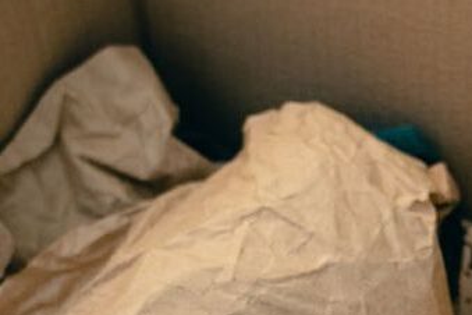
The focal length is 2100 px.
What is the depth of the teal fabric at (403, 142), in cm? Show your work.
Edges: (379, 128), (441, 159)
Real size: about 3.3 cm
Size in pixels = sqrt((441 - 379)^2 + (159 - 128)^2) = 69 px
Distance from the camera = focal length * real size / size in pixels = 2100 * 3.3 / 69 = 100.4 cm
